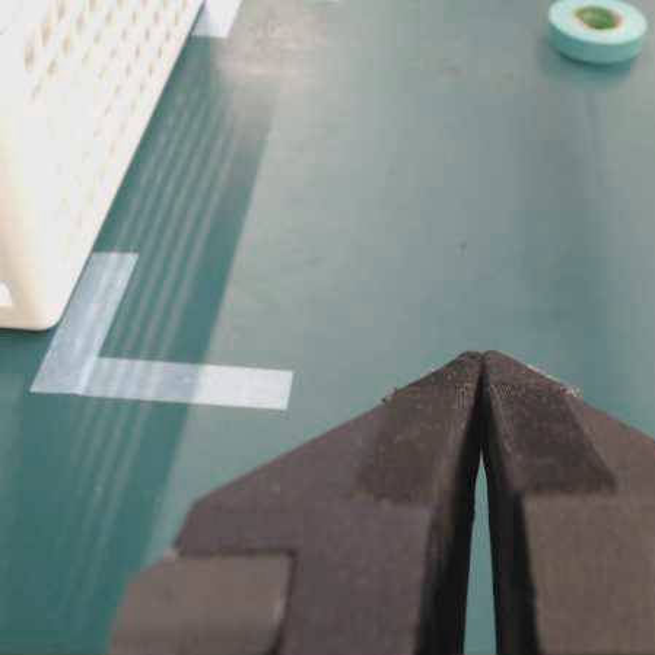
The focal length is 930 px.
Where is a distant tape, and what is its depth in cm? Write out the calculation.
Pixel: (622, 37)
Edges: (550, 32), (645, 32)
Apparent size = 645 - 550 = 95 px
Actual size: about 5.0 cm
Depth = focal length * actual size / apparent size = 930 * 5.0 / 95 = 48.9 cm
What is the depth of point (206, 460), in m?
0.299
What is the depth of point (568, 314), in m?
0.358
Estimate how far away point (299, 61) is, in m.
0.466
